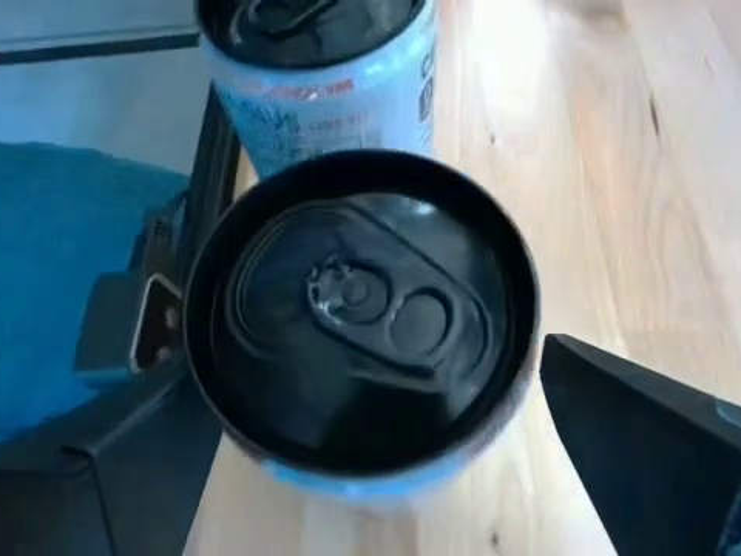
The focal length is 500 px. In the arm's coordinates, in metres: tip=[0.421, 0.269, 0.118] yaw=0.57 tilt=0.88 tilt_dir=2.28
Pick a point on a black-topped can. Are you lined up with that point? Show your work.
Black-topped can: at (363, 323)
Going straight down, the gripper lands at: (395, 364)
Error right in the image ≈ -0.004 m
Error up in the image ≈ -0.001 m
Image right, in the arm's axes = (cos(yaw), sin(yaw)) = (cos(0.57), sin(0.57)) = (0.842, 0.540)
Image up, in the arm's axes = (-sin(yaw), cos(yaw)) = (-0.540, 0.842)
Move = error right · image right + error up · image up = -0.004 · (0.842, 0.540) + (-0.001) · (-0.540, 0.842) = (-0.003, -0.003) m
New position = tip + move = (0.421, 0.269) + (-0.003, -0.003) = (0.418, 0.266) m
Length of the move = √((-0.003)² + (-0.003)²) = 0.004 m
Lined up (within 0.02 m)? 0.004 < 0.02, so yes
